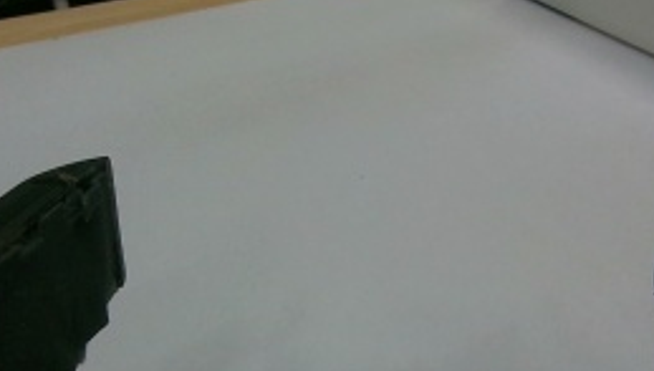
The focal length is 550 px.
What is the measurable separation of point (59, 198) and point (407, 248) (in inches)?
7.38

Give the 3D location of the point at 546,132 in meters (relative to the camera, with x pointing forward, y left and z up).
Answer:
(0.320, -0.130, 0.031)

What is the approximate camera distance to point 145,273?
0.744ft

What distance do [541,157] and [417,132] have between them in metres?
0.070

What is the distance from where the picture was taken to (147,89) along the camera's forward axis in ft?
1.097

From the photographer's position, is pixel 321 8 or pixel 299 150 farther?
pixel 321 8

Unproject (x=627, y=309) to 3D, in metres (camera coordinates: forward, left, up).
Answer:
(0.224, -0.123, -0.051)

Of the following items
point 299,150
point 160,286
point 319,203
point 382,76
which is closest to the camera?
point 160,286

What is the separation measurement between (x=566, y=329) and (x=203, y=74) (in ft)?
0.838

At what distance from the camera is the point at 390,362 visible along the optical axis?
202 mm

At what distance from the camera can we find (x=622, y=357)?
0.678 ft

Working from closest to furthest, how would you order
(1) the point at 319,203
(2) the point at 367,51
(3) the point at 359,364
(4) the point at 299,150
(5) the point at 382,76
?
(3) the point at 359,364
(1) the point at 319,203
(4) the point at 299,150
(5) the point at 382,76
(2) the point at 367,51

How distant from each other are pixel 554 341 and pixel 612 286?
45mm

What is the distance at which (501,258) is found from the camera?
24.2 cm

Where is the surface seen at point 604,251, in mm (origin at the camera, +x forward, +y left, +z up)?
(249, -127, -30)

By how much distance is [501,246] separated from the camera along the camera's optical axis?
0.248 m

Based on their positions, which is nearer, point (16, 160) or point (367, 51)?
point (16, 160)

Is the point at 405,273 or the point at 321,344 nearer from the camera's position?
the point at 321,344

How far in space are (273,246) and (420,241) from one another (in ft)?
0.215

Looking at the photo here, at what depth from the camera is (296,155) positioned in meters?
0.292

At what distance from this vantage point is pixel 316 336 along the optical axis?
0.208 m

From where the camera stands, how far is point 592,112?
34.1 cm

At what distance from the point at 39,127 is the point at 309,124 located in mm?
148
